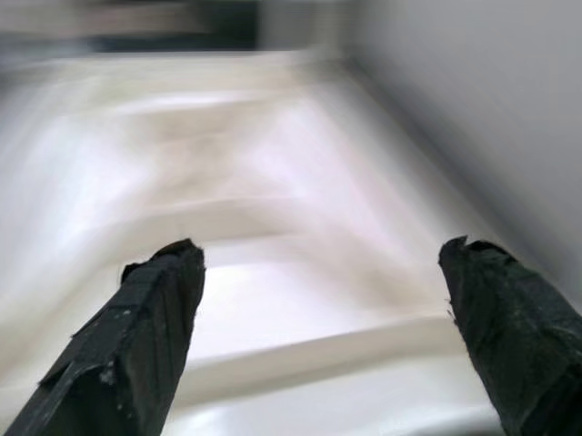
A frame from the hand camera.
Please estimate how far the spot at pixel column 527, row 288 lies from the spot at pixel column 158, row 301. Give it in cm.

7.3 centimeters

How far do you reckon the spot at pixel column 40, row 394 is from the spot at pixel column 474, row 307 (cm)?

8.5 centimeters

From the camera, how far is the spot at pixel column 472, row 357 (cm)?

8.5 centimeters

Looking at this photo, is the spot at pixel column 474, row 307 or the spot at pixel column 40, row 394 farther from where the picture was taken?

the spot at pixel column 474, row 307

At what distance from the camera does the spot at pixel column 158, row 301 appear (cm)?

7.2 centimeters

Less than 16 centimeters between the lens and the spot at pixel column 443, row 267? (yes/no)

yes

